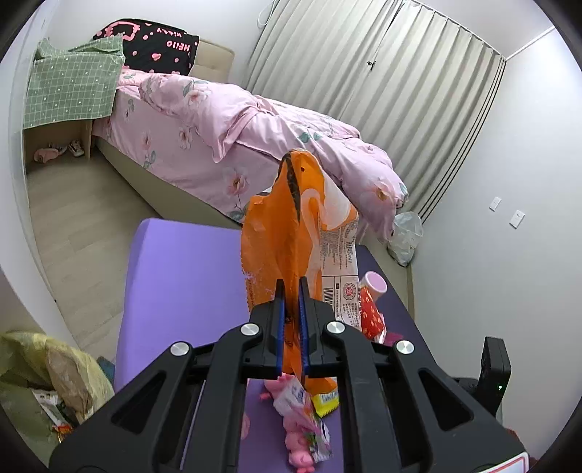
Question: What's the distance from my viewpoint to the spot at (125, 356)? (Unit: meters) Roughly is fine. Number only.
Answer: 0.18

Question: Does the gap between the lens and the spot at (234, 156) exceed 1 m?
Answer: No

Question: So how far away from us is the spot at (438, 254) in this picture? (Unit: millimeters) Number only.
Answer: 1468

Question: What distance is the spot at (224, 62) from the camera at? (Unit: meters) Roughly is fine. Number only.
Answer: 1.86

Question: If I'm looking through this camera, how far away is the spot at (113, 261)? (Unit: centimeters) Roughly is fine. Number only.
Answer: 72

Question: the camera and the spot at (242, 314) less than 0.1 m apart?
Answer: No

